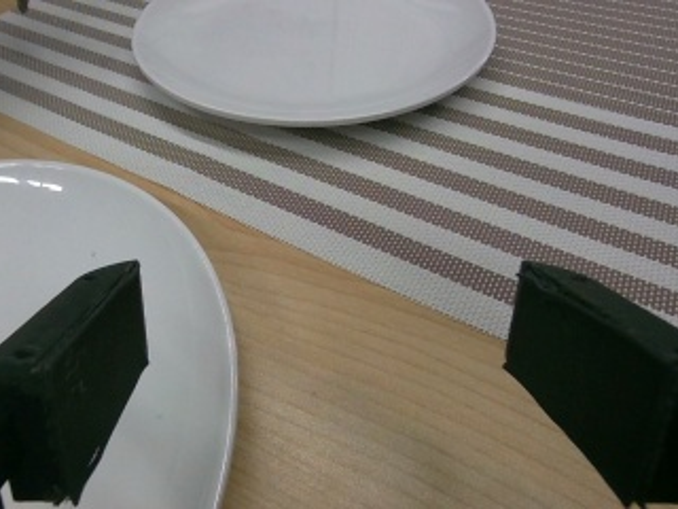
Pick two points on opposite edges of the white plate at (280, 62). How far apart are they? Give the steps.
Physical span ≈ 17.4 cm
Edges: (138, 62), (484, 62)
Apparent span = 484 - 138 = 346 px
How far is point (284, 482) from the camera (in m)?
0.13
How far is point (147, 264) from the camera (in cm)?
15.9
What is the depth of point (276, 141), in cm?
22.2
